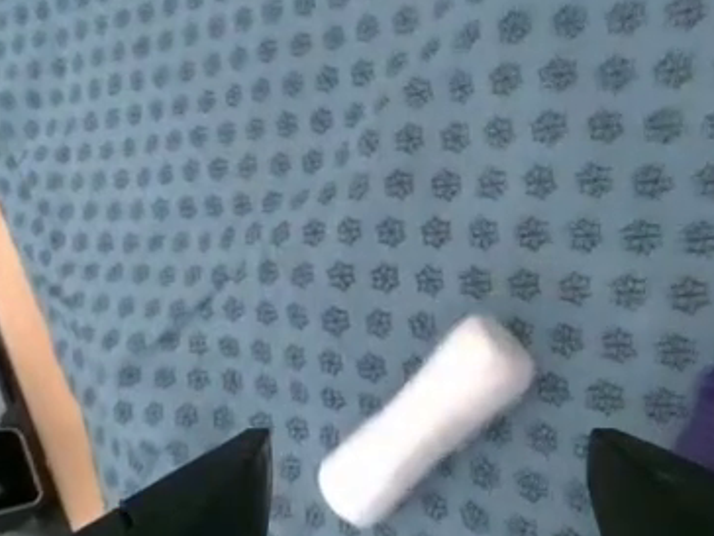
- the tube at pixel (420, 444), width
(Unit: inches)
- 0.9 inches
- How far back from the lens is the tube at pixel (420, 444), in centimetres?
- 18.4 centimetres
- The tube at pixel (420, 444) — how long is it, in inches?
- 3.0 inches
